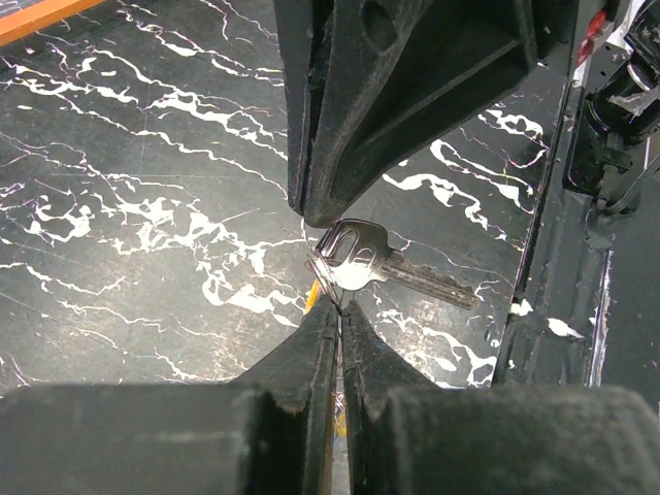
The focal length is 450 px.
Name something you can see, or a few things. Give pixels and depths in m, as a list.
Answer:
- dark-headed silver key (384, 271): 0.148 m

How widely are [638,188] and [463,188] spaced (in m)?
0.144

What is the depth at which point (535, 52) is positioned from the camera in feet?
0.371

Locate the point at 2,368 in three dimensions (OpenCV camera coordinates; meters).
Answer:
(-0.204, 0.076, 0.282)

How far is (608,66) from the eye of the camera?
445mm

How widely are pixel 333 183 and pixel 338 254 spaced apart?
0.027 metres

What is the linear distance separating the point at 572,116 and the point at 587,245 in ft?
0.463

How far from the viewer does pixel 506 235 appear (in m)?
0.363

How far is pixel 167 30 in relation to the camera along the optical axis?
15.96 inches

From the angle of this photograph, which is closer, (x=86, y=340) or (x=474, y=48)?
(x=474, y=48)

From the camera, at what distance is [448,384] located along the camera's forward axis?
1.015 feet

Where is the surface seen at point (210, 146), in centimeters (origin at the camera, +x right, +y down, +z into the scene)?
(-9.5, -8.1, 36.3)

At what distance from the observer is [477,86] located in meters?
0.126

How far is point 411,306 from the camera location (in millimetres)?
329

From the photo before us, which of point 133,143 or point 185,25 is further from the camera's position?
point 185,25

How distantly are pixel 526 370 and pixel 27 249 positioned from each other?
0.366 m

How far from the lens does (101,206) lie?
33.2cm

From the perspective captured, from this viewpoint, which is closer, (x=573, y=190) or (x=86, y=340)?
(x=86, y=340)
